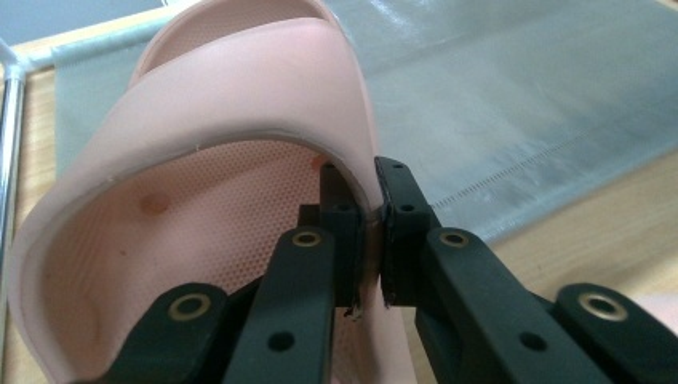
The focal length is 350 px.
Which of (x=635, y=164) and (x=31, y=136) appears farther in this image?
(x=31, y=136)

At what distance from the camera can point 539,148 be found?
0.189 m

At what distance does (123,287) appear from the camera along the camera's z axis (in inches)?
4.21

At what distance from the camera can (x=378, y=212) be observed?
0.088 meters

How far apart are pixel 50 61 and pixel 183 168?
21.5cm

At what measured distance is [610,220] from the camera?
0.165 m

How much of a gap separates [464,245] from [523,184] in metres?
0.125

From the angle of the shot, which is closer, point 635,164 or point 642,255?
point 642,255

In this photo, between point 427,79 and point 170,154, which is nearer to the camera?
point 170,154

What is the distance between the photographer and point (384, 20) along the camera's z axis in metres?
0.264

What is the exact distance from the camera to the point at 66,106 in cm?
22.6

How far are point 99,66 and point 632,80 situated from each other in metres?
0.359

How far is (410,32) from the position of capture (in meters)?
0.254

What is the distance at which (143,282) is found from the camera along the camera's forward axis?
111 mm

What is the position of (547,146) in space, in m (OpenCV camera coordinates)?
(0.116, -0.025, 0.190)

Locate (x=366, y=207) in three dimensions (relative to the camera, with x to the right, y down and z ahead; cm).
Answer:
(0.7, 0.4, 8.8)

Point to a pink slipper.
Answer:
[199,103]
